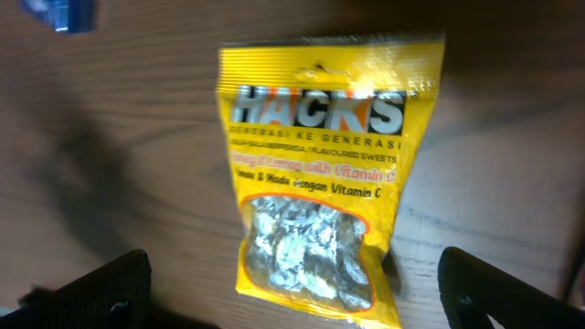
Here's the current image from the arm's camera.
> left or right to line up w/ the yellow snack packet at (325, 99)?
right
> How much more must the gripper move forward for its fingers to be level with the yellow snack packet at (325, 99)? Give it in inches.
2.8 inches
> In the gripper's frame of reference, is the yellow snack packet at (325, 99) up or down from the jaws' axis, and how much? Give it in inches.
up 1.6 inches
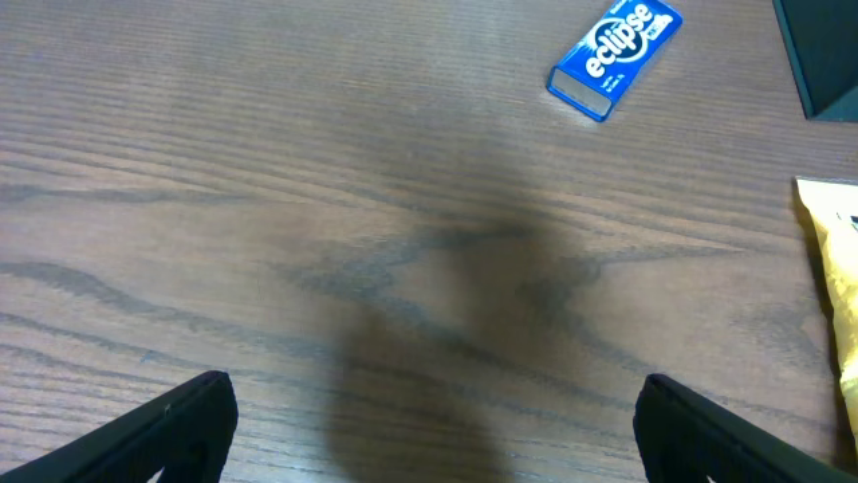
> left or right to line up w/ the blue Eclipse gum pack at (591, 78)?
right
> How much more must the gripper move forward for its fingers to be level with the blue Eclipse gum pack at (591, 78)? Give it in inches.
6.7 inches
> In the gripper's frame of reference, is the blue Eclipse gum pack at (591, 78) up or down from the jaws' axis, and how much? Give it in inches.
up 2.0 inches
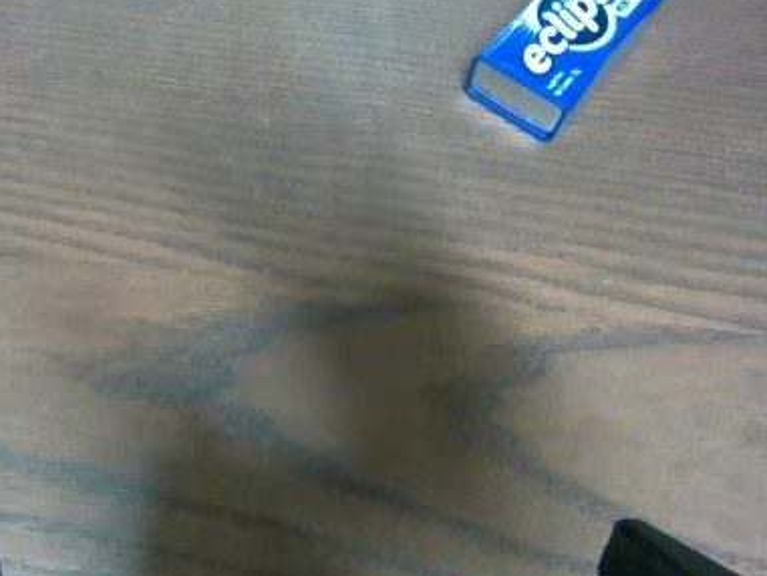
> left or right to line up w/ the blue Eclipse gum pack at (532, 75)?
right
> How much more must the gripper move forward for its fingers to be level with the blue Eclipse gum pack at (532, 75)? Give it in inches.
6.7 inches
> In the gripper's frame of reference, is the blue Eclipse gum pack at (532, 75) up or down from the jaws' axis, and how much? Give it in inches.
up 2.0 inches
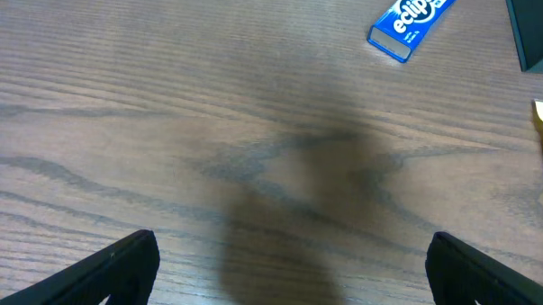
> left or right to line up w/ the blue Eclipse gum pack at (397, 33)?
right
> How much more must the gripper move forward for its fingers to be level with the blue Eclipse gum pack at (397, 33)? Give it in inches.
6.7 inches
> In the gripper's frame of reference, is the blue Eclipse gum pack at (397, 33) up or down from the jaws' axis, and how much? Give it in inches.
up 2.0 inches
